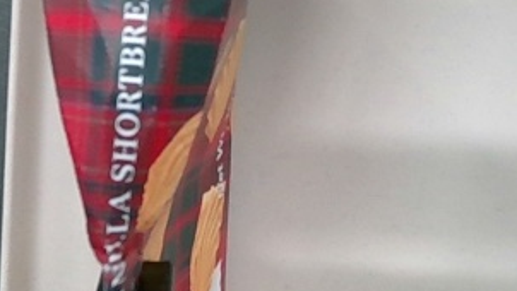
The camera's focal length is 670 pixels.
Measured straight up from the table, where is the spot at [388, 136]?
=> roughly 0.000 m
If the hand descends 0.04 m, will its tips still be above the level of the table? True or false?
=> true
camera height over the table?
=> roughly 0.239 m
